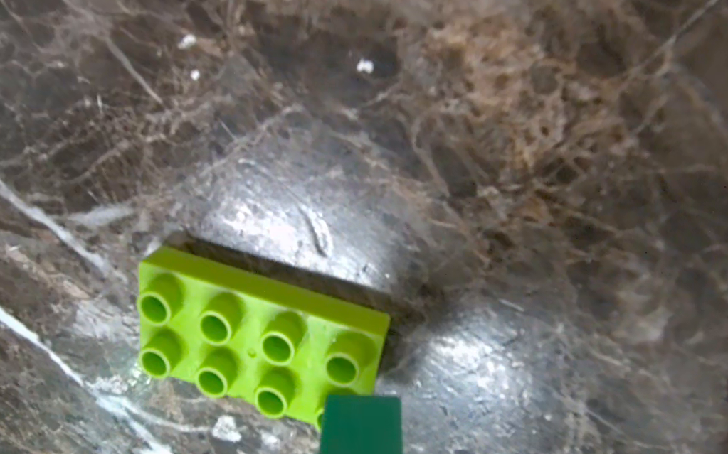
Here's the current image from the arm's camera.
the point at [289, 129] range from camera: 4 inches
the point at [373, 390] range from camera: 5 inches
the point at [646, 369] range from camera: 4 inches
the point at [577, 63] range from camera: 4 inches
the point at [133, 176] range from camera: 5 inches
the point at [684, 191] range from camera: 4 inches
